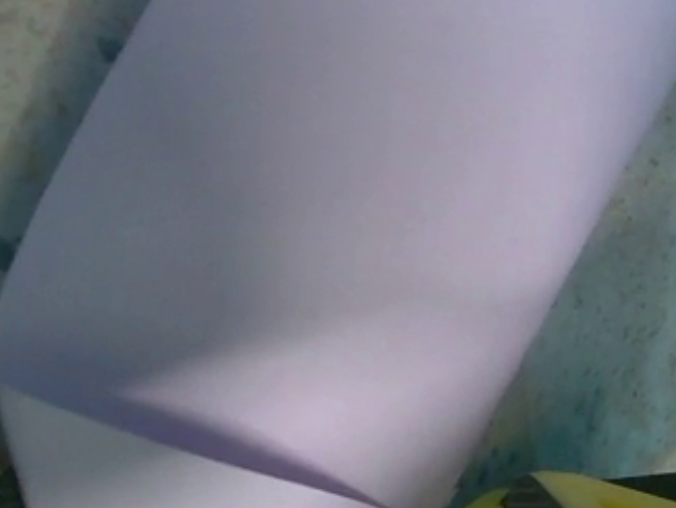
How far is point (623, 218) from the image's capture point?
7.32 inches

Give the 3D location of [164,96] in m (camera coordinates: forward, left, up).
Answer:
(0.092, 0.020, 0.018)

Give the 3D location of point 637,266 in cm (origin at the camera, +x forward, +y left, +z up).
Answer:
(19.6, -6.9, -0.3)

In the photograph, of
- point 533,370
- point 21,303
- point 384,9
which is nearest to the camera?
point 21,303

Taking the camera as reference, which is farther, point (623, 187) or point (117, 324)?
point (623, 187)

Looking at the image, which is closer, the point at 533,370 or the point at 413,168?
the point at 413,168

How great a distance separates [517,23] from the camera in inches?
4.97

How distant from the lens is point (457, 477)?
0.516 feet

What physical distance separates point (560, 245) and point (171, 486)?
84 mm

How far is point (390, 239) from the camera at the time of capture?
125 millimetres

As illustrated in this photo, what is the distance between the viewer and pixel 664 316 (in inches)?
8.40

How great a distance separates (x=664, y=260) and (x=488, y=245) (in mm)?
88

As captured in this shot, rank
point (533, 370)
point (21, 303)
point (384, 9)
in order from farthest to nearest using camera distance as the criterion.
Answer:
point (533, 370) → point (384, 9) → point (21, 303)

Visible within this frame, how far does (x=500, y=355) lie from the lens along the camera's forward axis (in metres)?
0.150

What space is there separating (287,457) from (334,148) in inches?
1.79

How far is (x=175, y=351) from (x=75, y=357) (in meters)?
0.014

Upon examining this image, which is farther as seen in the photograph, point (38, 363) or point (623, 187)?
point (623, 187)

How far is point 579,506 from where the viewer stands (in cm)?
8.2

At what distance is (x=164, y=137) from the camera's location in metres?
0.093

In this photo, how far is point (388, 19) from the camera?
0.112m

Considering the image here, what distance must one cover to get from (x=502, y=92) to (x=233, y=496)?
0.073m

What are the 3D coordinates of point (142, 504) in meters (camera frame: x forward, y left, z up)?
(0.104, 0.025, -0.032)

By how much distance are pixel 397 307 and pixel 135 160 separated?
5.5 cm
